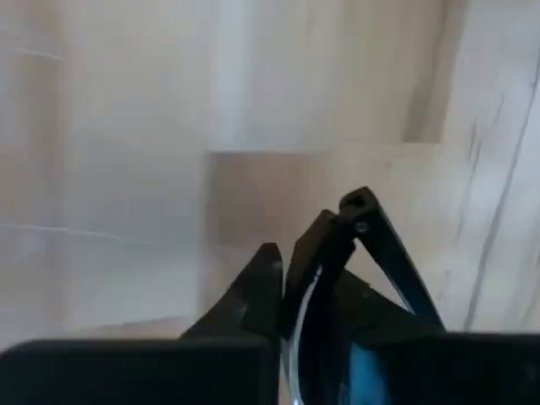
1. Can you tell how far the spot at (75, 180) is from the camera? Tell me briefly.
3.7 inches.
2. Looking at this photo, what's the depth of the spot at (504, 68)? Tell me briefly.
Maybe 5.6 inches.
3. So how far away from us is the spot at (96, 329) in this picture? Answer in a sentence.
It's about 4.2 inches away.
